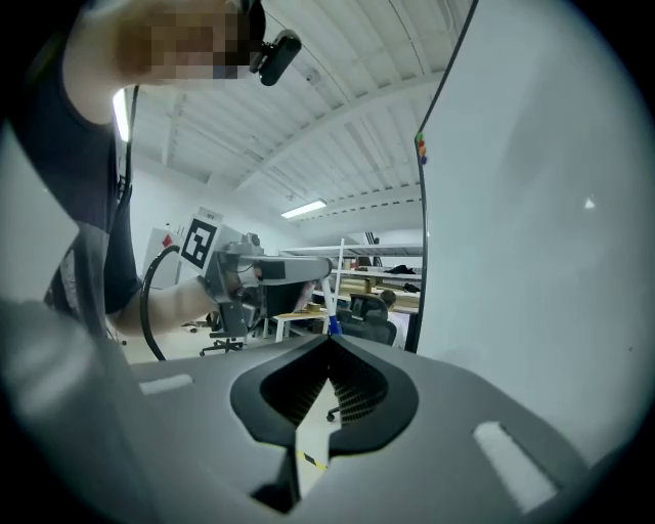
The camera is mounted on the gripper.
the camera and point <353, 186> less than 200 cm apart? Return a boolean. false
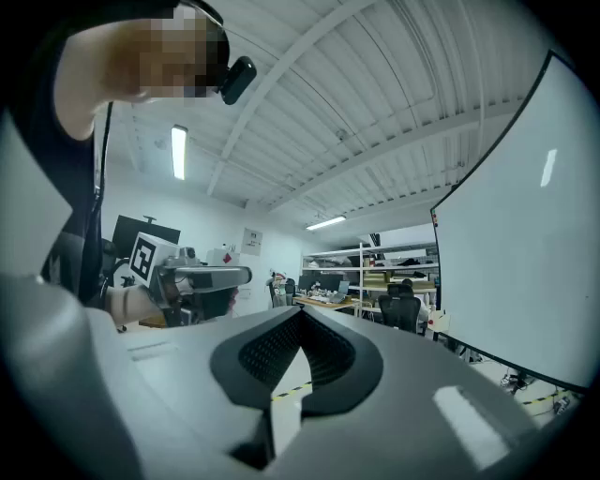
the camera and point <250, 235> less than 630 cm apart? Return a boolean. true
